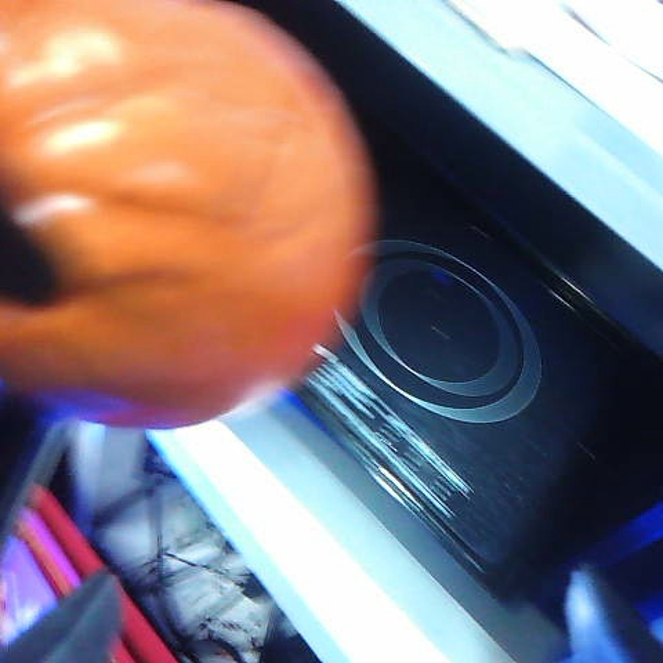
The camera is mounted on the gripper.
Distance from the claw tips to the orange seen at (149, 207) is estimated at 60 millimeters.
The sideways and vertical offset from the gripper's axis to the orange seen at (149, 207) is 24 millimeters to the left and 53 millimeters up.
